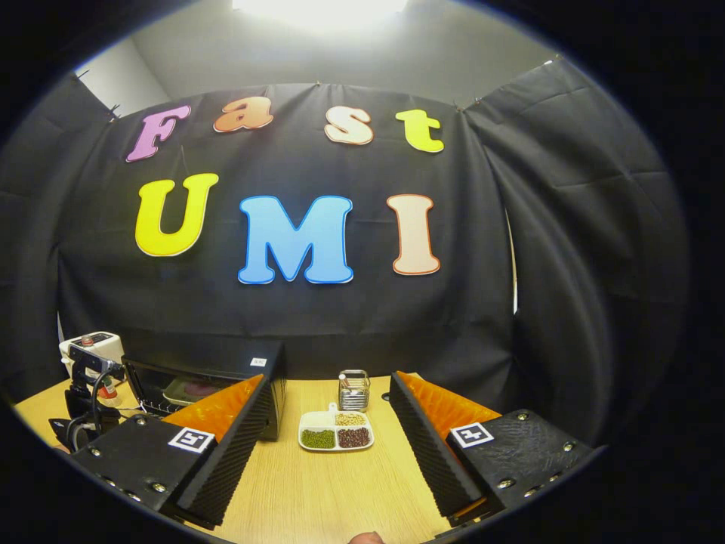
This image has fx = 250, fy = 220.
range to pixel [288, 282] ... 659 millimeters.
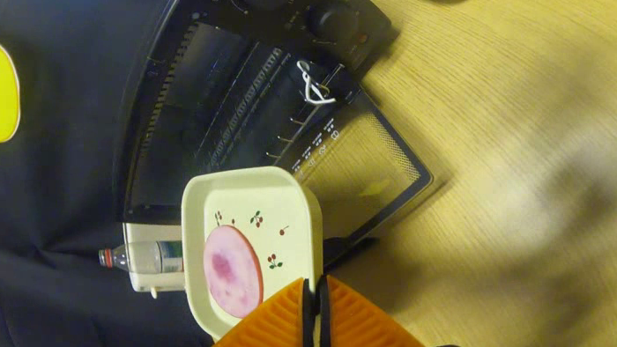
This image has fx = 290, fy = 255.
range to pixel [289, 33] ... 190 millimeters.
